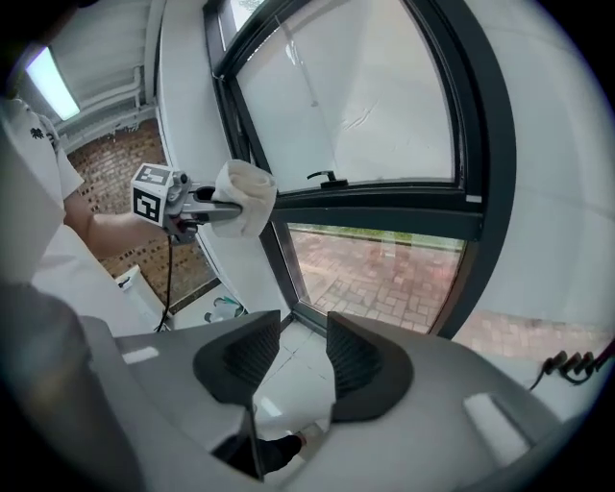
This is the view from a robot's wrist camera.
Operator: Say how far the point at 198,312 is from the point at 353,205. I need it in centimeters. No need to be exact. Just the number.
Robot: 176
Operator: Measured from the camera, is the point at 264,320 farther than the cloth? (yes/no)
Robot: no
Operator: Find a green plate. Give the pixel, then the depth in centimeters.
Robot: not visible
